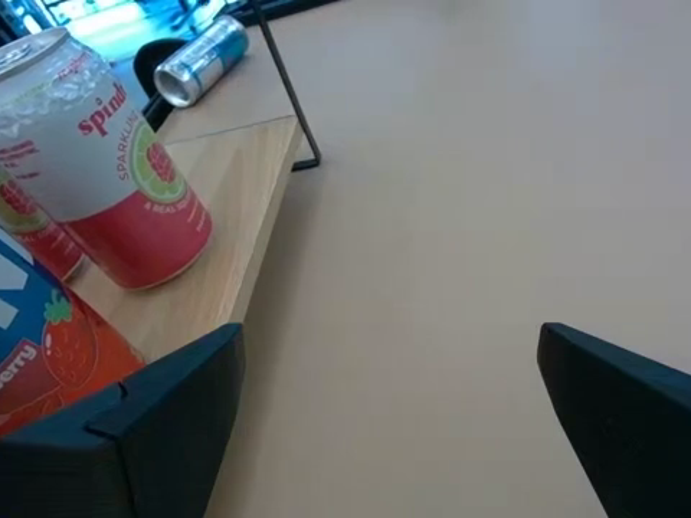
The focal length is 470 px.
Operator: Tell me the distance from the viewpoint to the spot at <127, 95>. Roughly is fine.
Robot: I'd estimate 22 centimeters.
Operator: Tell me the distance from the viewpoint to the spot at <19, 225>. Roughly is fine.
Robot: I'd estimate 26 centimeters.
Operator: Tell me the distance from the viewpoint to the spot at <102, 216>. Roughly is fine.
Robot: I'd estimate 22 centimeters.
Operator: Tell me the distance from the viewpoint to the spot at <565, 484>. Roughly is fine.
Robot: I'd estimate 18 centimeters.
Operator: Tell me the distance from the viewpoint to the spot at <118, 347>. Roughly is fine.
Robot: I'd estimate 20 centimeters.
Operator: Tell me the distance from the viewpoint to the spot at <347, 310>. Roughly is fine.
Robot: I'd estimate 28 centimeters.
